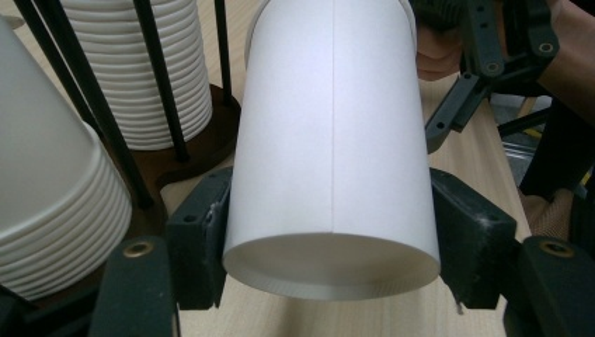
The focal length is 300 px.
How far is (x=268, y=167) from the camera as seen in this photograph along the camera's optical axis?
0.066 metres

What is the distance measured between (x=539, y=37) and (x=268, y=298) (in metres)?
0.173

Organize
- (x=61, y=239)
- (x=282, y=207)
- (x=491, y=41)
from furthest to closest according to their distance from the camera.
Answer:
(x=491, y=41), (x=61, y=239), (x=282, y=207)

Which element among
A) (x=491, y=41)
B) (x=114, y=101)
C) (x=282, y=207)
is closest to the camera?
(x=282, y=207)

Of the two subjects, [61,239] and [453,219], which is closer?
[453,219]

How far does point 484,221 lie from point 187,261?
0.210ft

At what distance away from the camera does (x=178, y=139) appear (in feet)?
0.588

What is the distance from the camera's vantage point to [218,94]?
24.5 centimetres

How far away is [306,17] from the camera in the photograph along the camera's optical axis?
0.080 meters

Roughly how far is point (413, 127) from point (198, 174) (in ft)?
0.511

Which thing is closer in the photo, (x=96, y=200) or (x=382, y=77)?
(x=382, y=77)

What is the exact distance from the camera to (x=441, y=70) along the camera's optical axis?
208 millimetres

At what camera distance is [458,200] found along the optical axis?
7.2cm

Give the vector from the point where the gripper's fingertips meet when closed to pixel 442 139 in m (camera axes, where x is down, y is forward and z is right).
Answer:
(-0.020, 0.026, 0.056)

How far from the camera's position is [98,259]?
140mm

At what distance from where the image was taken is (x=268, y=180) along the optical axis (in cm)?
6.5

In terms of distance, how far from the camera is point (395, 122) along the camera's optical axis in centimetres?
7.0

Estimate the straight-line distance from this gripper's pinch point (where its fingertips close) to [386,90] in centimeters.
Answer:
4.8

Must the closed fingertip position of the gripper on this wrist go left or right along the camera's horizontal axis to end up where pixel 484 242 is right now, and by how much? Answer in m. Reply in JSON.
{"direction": "right", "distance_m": 0.029}

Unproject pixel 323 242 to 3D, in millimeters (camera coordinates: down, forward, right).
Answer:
(15, 60, 5)

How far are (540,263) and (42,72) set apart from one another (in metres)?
0.157

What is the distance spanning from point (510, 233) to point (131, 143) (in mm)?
200

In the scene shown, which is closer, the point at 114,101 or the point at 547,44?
the point at 547,44

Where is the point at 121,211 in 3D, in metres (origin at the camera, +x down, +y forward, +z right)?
(0.021, 0.149, -0.086)

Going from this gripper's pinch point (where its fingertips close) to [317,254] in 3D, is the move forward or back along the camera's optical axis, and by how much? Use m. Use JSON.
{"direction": "back", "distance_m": 0.046}

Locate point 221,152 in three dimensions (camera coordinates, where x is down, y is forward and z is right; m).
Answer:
(-0.011, 0.203, -0.050)

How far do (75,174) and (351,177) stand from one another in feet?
0.371
